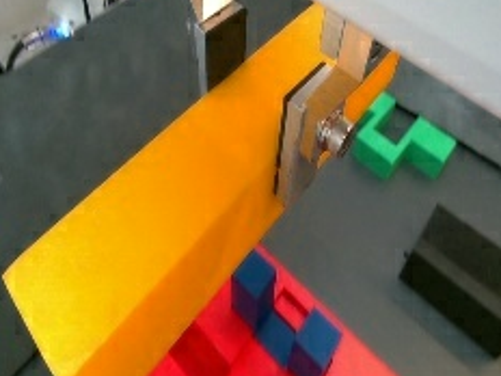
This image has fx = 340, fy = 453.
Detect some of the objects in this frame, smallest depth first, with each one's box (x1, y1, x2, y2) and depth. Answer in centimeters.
1. blue block: [231, 251, 276, 331], 30.5 cm
2. blue block: [257, 311, 296, 367], 34.8 cm
3. green block: [352, 93, 456, 179], 49.6 cm

